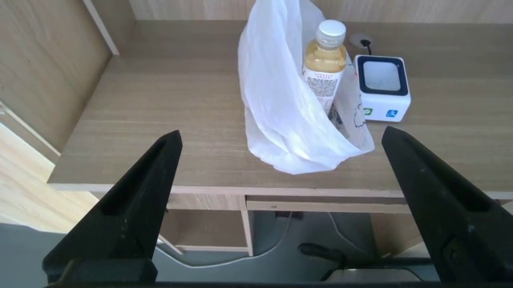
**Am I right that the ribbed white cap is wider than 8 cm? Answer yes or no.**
No

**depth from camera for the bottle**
Somewhere near 37.7 cm.

